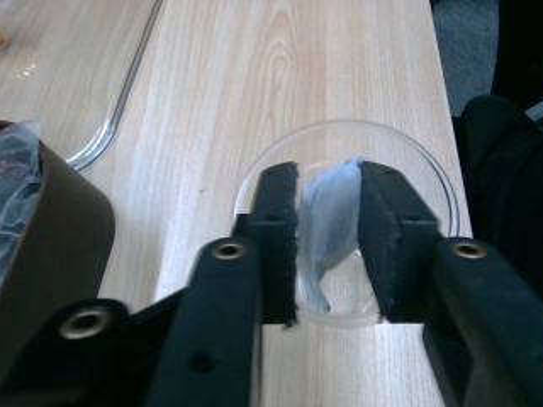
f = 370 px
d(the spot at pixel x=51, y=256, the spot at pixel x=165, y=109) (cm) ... 13.3
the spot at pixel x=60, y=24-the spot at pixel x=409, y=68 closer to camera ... spot at pixel x=409, y=68
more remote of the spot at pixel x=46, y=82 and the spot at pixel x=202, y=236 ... spot at pixel x=46, y=82
